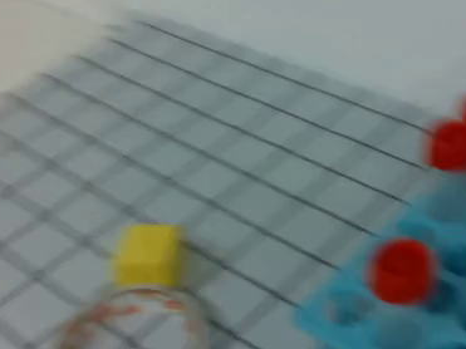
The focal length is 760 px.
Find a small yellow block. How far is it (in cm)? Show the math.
Position in the image: (148, 259)
Edge pixels: (114, 255), (181, 255)
Size in the image = 181 - 114 = 67 px
True size ≈ 4.2 cm
Depth = focal length * true size / size in the image = 760 * 4.2 / 67 = 47.6 cm
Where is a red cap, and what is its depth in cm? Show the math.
Position in the image: (402, 269)
Edge pixels: (371, 271), (433, 271)
Size in the image = 433 - 371 = 62 px
True size ≈ 2.8 cm
Depth = focal length * true size / size in the image = 760 * 2.8 / 62 = 34.3 cm
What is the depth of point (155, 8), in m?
0.78
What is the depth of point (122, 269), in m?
0.47
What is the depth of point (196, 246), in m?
0.53
